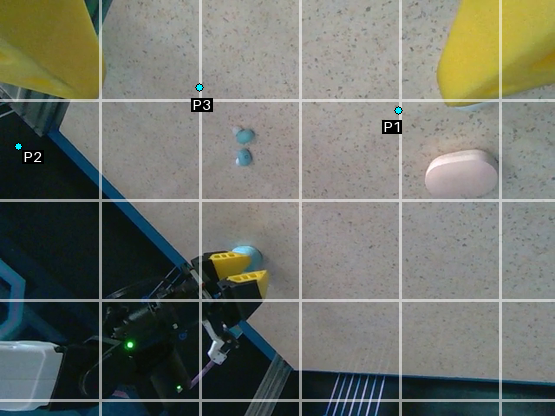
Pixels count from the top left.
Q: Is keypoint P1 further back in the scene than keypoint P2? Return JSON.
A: {"answer": false}
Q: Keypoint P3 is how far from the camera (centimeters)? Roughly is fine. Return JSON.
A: {"answer_cm": 40}
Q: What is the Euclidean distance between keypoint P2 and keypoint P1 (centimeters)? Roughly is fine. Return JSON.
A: {"answer_cm": 66}
